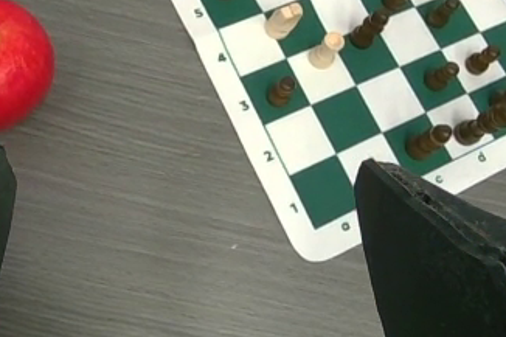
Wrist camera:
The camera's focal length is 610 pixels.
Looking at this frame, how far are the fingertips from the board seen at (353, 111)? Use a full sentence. Measured from the fingertips, the board is 11.2 inches away.
